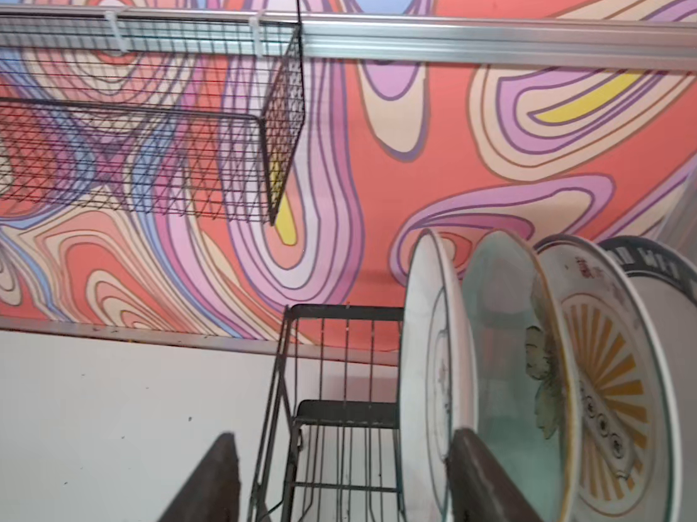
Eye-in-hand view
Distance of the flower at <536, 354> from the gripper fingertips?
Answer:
7.9 in
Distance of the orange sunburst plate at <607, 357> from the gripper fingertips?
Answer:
9.2 in
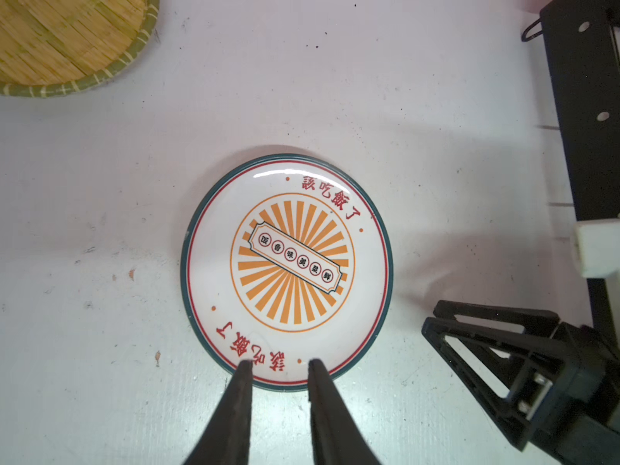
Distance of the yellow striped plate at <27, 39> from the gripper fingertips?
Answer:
11.3 in
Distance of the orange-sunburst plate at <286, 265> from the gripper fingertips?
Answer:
5.4 in
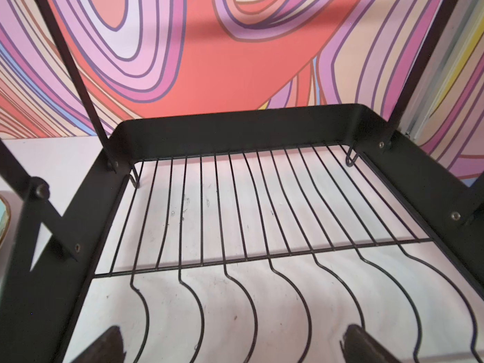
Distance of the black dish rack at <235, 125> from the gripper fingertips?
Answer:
8.6 in
